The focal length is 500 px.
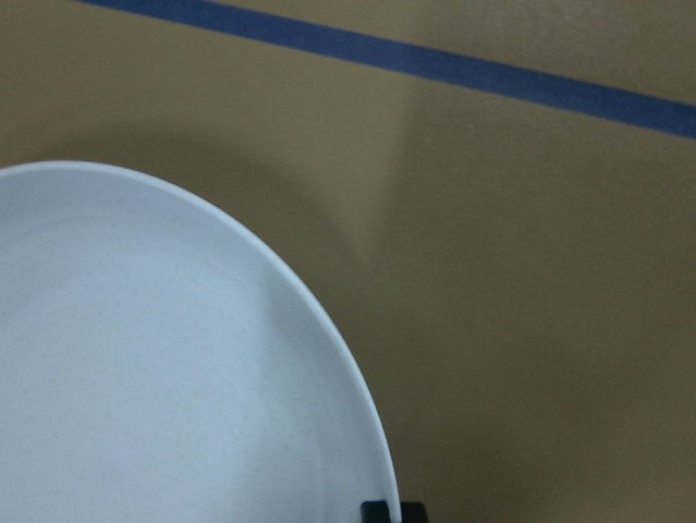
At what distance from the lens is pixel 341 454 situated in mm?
166

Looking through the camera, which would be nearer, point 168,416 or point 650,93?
point 650,93

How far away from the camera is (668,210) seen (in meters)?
0.162

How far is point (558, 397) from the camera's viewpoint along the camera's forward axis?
0.171 metres

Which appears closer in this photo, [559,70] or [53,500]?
[559,70]

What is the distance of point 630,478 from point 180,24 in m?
0.225

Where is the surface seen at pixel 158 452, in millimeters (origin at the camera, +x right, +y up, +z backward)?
(-69, -69, -183)

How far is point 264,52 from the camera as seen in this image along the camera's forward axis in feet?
0.591

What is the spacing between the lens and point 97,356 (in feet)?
0.604

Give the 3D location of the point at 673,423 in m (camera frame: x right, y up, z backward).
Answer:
(0.108, -0.054, -0.166)

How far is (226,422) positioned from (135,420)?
34mm

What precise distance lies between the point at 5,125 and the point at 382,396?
0.181 meters

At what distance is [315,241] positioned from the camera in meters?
0.182

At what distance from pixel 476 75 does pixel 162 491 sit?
0.602 ft

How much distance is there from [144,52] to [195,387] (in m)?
0.125

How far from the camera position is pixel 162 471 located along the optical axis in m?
0.183

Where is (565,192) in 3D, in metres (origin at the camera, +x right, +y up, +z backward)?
(0.072, 0.023, -0.167)

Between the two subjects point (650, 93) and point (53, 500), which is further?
point (53, 500)

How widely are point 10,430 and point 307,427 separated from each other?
114 millimetres

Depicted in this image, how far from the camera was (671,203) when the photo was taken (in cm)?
16.1

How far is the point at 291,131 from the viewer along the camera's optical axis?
18.0 cm
